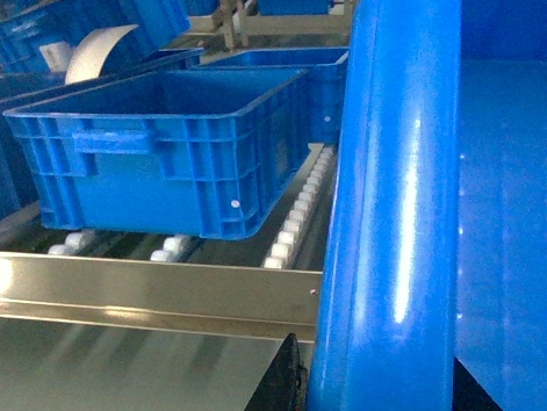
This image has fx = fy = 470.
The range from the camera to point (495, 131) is 251 mm.
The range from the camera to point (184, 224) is 641 mm.
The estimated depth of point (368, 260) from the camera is 73 mm.
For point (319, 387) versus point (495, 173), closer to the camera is point (319, 387).
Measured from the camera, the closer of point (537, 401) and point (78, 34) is point (537, 401).
